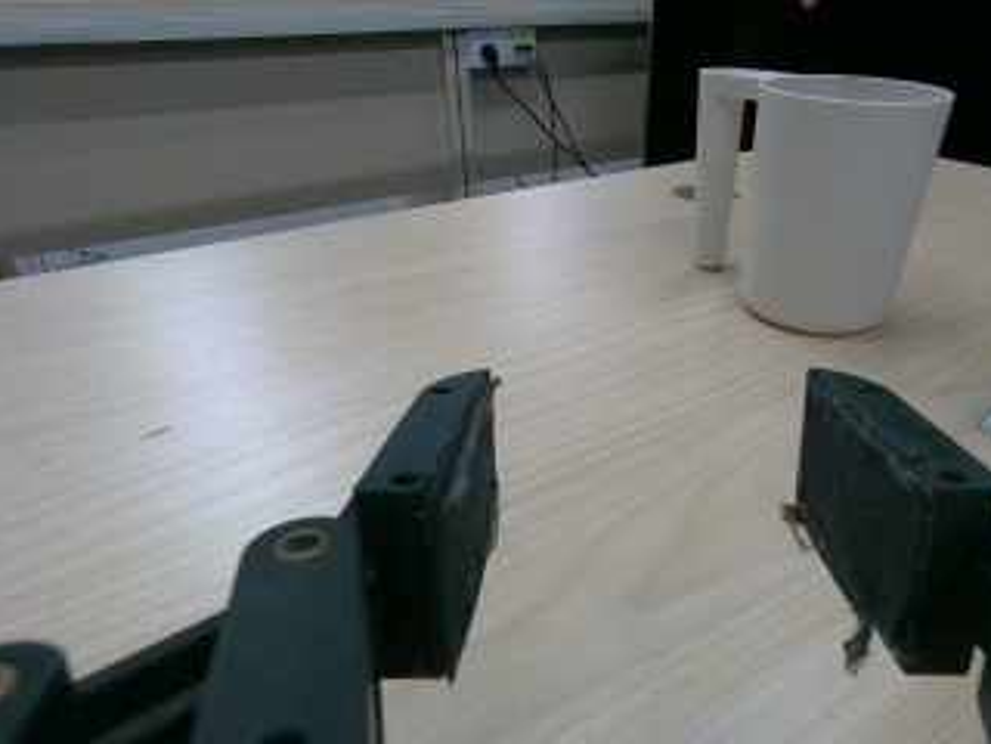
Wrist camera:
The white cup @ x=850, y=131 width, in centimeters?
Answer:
About 10 cm across.
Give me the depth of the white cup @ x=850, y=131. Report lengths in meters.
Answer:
That's 0.25 m.
